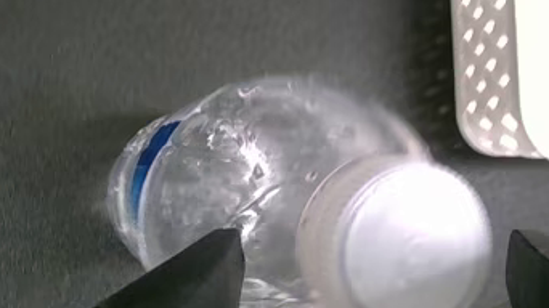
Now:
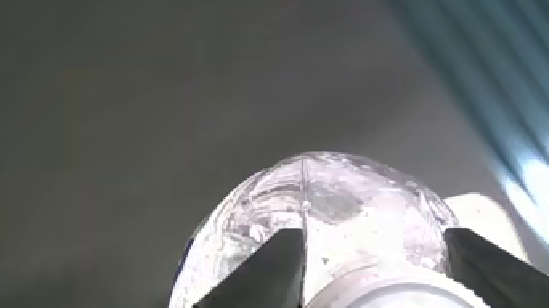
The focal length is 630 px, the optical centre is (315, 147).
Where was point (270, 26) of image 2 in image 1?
out of view
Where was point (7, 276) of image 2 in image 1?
out of view
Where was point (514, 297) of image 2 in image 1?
on the gripper
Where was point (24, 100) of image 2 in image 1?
out of view
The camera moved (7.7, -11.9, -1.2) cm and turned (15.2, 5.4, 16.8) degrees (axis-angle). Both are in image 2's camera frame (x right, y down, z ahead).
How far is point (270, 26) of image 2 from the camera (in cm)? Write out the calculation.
Same point in image 1: out of view, so can't triangulate
Depth ≈ 46.7 cm
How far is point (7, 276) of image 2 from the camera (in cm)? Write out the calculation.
Same point in image 1: out of view, so can't triangulate
Depth ≈ 32.7 cm
